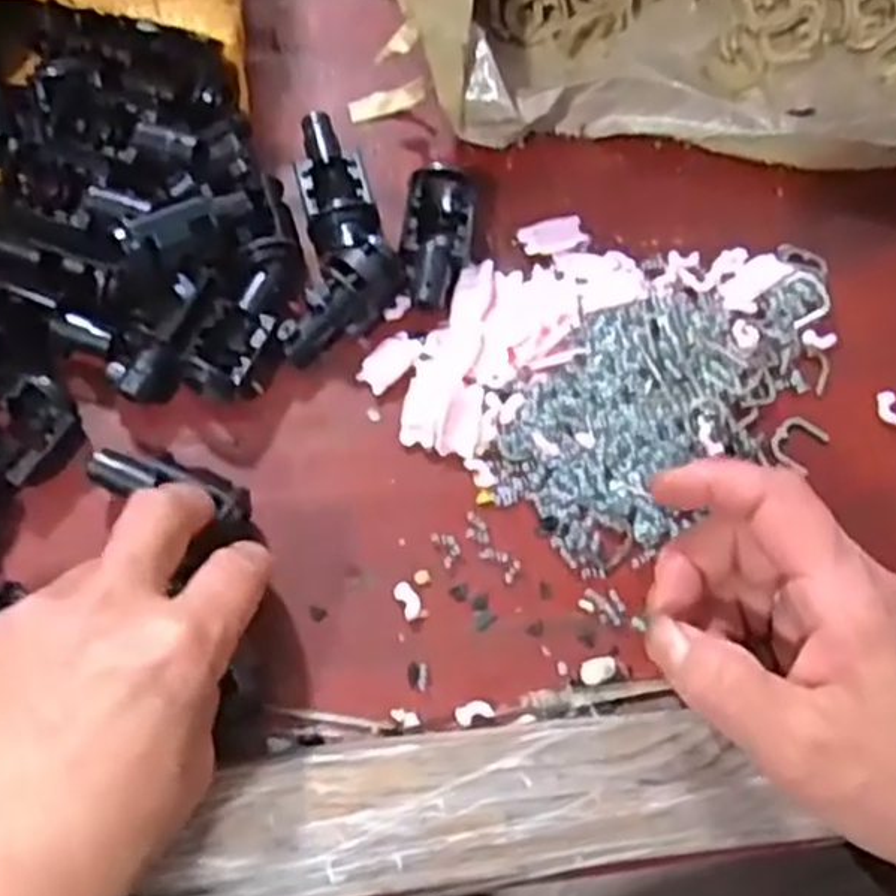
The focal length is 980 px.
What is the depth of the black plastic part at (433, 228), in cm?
36.6
